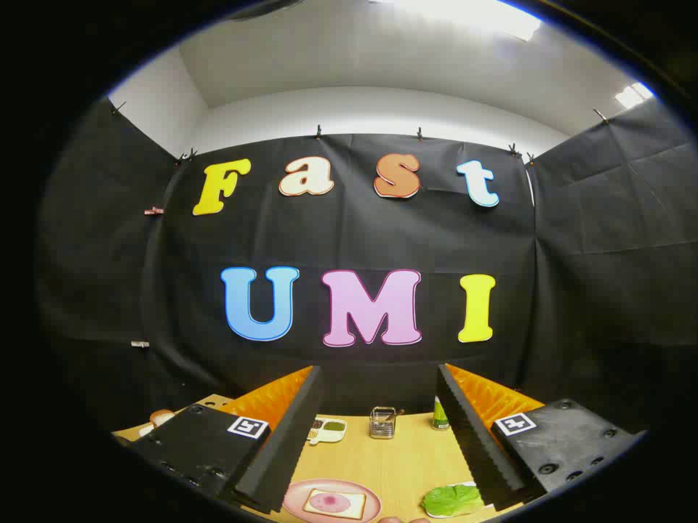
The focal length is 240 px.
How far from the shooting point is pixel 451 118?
43.92 inches

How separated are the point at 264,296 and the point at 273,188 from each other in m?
0.526

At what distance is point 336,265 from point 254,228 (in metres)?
0.396

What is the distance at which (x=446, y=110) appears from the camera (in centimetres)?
114.5

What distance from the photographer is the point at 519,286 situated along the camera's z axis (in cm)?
80.7

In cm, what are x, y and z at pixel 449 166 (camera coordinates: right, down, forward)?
(44.4, -50.9, 94.5)

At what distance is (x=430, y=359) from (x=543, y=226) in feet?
2.811

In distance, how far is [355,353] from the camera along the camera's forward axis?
0.784 m

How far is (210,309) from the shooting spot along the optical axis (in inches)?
34.09

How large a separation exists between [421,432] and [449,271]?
67.0 cm

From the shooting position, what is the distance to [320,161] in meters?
0.998

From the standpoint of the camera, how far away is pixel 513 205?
0.887 metres

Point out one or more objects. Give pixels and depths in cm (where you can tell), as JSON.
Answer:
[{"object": "small white dish", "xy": [329, 430], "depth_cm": 56.4}, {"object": "pink plate", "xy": [294, 497]}, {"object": "green bottle", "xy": [441, 416]}, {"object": "leafy greens", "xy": [453, 500]}, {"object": "small metal toaster", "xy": [383, 422], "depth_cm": 52.1}, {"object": "wooden table", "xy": [399, 464]}]

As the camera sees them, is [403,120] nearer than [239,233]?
No

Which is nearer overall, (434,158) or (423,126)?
(434,158)

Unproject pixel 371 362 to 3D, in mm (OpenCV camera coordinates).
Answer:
(71, 408, 772)

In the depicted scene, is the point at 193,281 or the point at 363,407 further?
the point at 193,281

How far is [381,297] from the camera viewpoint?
0.826 m
